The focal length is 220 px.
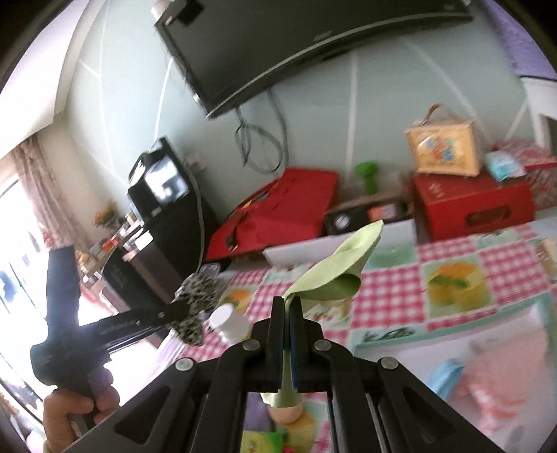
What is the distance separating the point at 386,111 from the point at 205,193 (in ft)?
2.877

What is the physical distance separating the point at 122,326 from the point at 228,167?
857 mm

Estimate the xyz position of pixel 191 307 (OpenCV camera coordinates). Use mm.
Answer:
(-94, 85, 206)

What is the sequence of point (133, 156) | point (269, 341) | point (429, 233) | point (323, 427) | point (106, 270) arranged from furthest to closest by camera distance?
point (133, 156) > point (106, 270) > point (429, 233) > point (323, 427) > point (269, 341)

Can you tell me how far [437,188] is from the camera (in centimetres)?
43.0

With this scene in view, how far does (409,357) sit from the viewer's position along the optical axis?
0.204 m

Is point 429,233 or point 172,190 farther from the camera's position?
point 172,190

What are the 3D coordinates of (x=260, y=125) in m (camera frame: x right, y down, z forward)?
(-0.069, -0.378, 0.745)

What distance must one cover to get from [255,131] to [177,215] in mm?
443

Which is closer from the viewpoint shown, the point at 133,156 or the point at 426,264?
the point at 426,264

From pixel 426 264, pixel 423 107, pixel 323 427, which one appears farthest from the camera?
pixel 423 107

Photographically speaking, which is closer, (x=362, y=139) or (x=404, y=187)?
(x=404, y=187)

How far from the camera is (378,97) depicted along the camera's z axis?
530 mm

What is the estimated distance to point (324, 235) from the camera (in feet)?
1.740

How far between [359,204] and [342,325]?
26.2 centimetres

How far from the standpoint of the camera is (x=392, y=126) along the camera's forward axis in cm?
56.1

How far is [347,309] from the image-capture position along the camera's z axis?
337 millimetres

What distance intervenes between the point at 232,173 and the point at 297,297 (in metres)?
0.862

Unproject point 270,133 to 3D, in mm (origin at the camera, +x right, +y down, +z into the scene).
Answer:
(-32, -346, 745)

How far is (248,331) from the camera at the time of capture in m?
0.333

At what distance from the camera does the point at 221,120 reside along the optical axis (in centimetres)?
78.8

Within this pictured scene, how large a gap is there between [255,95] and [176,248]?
616mm

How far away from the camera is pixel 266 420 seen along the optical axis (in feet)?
0.669
